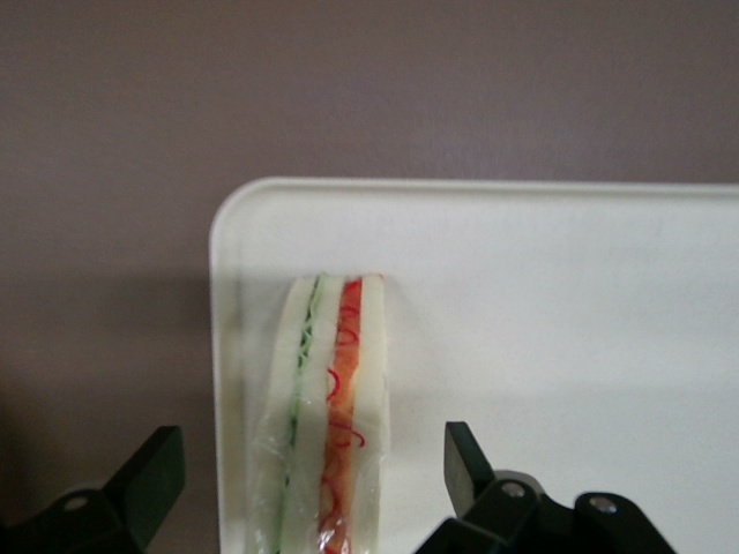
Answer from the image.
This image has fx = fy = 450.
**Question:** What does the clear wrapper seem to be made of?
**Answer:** Thin clear plastic

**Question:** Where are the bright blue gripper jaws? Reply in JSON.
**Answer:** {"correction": "The gripper jaws are black, not bright blue", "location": "bottom left and bottom right of the photo"}

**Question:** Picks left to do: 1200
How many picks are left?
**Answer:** 1200 picks

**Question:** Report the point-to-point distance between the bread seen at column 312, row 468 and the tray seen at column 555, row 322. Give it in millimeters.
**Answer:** Approximately 154mm.

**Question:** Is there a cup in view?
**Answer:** No, there is no cup in view.

